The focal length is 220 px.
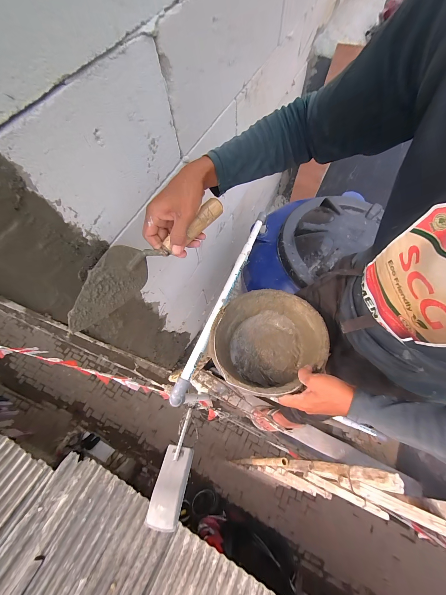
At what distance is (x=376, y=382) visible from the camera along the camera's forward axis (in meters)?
0.50

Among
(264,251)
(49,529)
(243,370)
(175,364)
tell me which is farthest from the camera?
(49,529)

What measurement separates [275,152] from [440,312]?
1.049ft

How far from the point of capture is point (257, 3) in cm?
49.2

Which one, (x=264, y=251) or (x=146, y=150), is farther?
(x=264, y=251)

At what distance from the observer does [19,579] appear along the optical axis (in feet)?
4.59

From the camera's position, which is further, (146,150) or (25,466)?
(25,466)

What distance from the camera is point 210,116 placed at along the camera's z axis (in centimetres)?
52.3

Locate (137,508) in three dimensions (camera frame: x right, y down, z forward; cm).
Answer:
(-63.8, 156.6, 163.0)

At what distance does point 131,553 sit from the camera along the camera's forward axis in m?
1.51

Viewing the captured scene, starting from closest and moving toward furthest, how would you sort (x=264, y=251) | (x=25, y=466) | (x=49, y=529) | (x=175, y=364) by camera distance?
(x=264, y=251) < (x=175, y=364) < (x=49, y=529) < (x=25, y=466)

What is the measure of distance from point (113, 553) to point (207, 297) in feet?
6.26

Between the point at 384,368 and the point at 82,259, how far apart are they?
0.61 m

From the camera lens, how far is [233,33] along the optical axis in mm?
465

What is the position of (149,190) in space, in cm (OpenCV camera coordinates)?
(-14.8, -21.7, 44.5)

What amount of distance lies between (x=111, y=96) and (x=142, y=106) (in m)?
0.06

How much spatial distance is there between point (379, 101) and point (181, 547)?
7.905 ft

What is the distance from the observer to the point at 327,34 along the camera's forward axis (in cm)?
101.9

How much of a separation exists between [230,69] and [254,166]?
0.36 meters

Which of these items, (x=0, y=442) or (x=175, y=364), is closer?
(x=175, y=364)

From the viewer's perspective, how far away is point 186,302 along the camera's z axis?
3.044 feet

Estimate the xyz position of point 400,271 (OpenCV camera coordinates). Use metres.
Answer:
(0.220, -0.033, 0.272)

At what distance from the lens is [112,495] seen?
5.448ft
